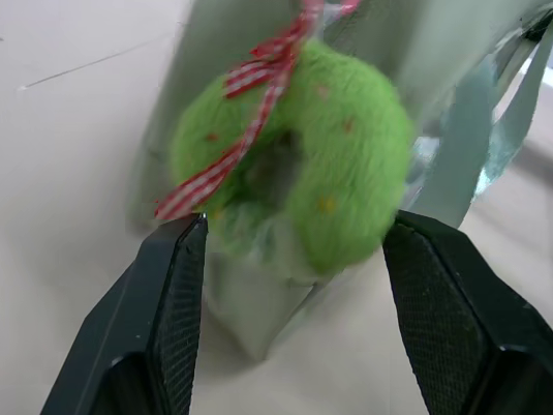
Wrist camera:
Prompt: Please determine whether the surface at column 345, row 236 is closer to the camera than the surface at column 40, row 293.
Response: Yes.

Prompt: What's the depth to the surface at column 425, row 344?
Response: 7.6 cm.

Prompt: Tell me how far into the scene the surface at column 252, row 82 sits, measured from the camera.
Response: 9.8 cm.

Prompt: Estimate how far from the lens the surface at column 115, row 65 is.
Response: 29.3 cm.

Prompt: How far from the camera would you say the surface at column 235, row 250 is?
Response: 10.5 cm.

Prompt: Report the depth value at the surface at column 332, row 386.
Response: 17.8 cm.

